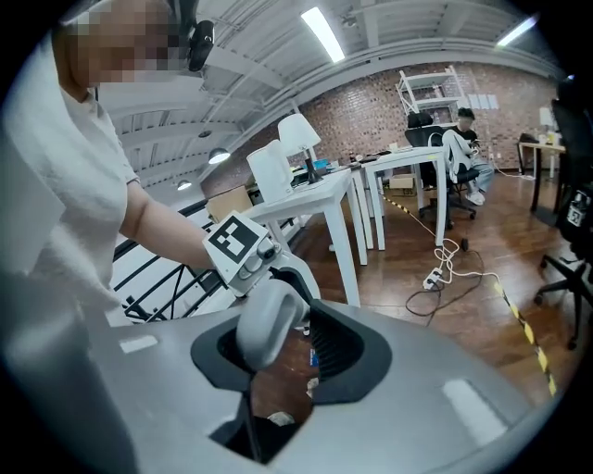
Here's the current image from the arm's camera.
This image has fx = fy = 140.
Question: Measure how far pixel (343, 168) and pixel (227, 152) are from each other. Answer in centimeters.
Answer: Looks like 297.9 cm.

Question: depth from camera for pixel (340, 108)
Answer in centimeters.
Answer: 240.6 cm from the camera.

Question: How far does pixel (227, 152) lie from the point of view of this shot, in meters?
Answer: About 2.901 m.

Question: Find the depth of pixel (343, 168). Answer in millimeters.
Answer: I'd estimate 1101 mm.

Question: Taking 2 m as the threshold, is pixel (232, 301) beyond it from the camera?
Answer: no

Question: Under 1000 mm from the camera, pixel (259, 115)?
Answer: no

